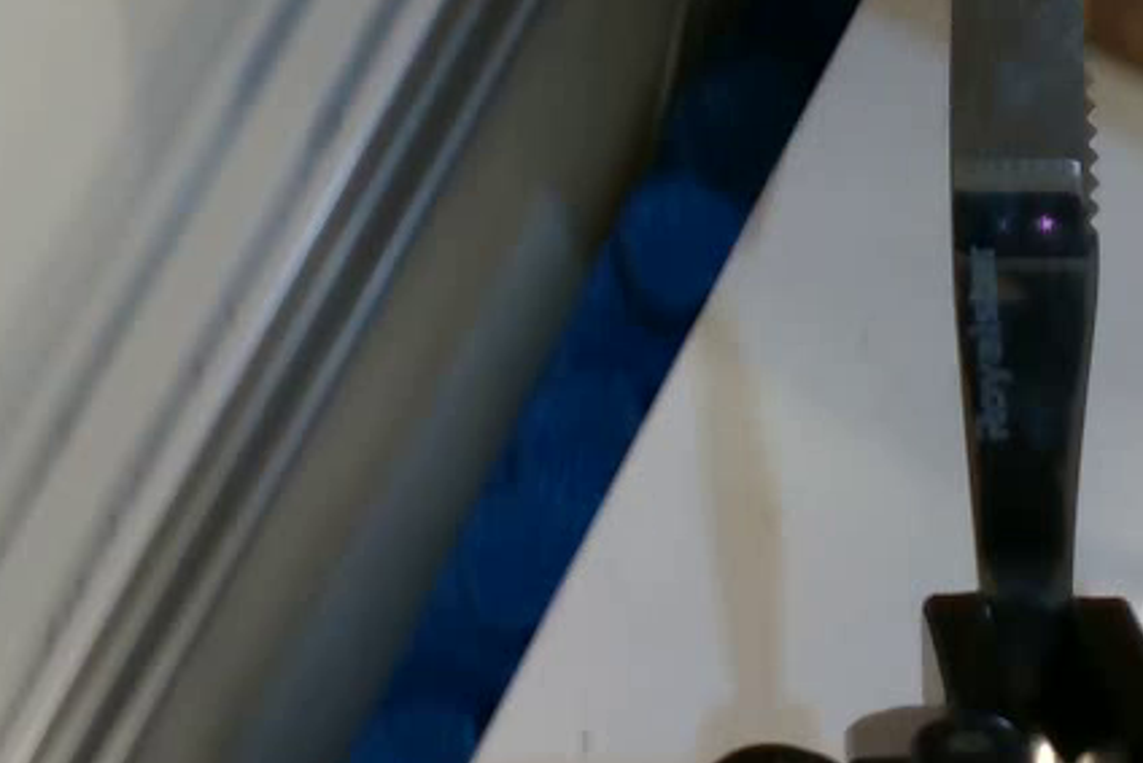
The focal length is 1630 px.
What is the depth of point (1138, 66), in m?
0.452
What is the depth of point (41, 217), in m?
0.528
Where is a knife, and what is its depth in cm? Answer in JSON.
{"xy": [1023, 163], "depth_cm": 16.5}
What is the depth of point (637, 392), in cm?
70.5
